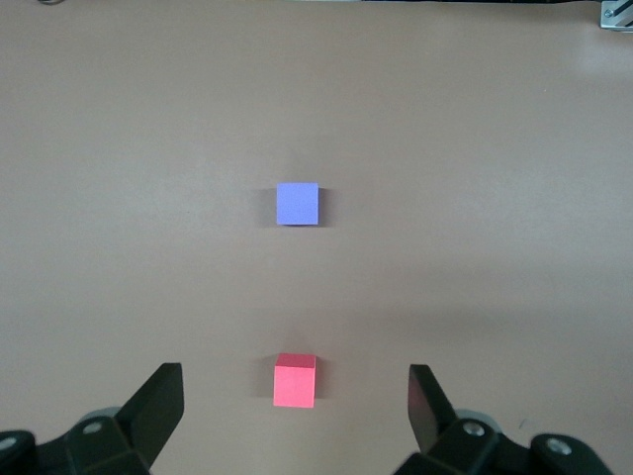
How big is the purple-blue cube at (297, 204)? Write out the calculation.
Actual size ~ 6.3 cm
Edges: (297, 182), (297, 226)
Size in pixels = 226 - 182 = 44 px
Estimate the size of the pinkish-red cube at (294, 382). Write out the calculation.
Actual size ~ 8.0 cm
Edges: (293, 406), (296, 353)
Size in pixels = sqrt((296 - 293)**2 + (406 - 353)**2) = 53 px
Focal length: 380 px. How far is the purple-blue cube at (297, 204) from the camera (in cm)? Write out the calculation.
Depth = focal length * actual size / size in pixels = 380 * 6.3 / 44 = 54.4 cm
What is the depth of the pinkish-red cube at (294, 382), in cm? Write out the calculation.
Depth = focal length * actual size / size in pixels = 380 * 8.0 / 53 = 57.4 cm
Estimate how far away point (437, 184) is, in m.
0.618
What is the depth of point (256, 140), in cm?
61.8
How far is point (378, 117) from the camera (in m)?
0.615
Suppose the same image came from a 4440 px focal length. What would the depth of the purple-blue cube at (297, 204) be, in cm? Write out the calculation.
Depth = focal length * actual size / size in pixels = 4440 * 6.3 / 44 = 635.7 cm
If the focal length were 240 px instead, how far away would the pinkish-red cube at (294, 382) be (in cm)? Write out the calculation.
Depth = focal length * actual size / size in pixels = 240 * 8.0 / 53 = 36.2 cm
